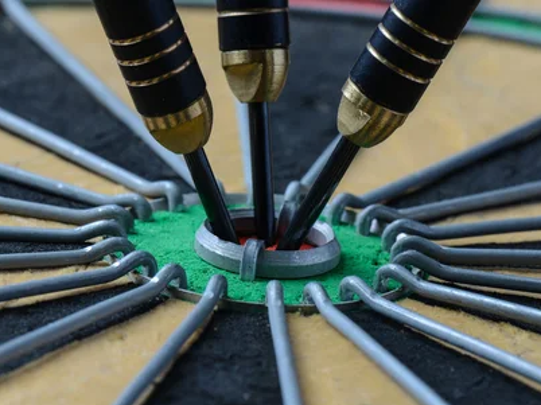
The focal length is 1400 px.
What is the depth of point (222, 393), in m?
0.137
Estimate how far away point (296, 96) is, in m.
0.212
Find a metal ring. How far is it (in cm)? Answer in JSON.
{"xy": [271, 257], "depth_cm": 15.8}
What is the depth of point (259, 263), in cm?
15.8
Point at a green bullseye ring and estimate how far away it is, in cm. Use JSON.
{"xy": [198, 271], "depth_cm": 15.9}
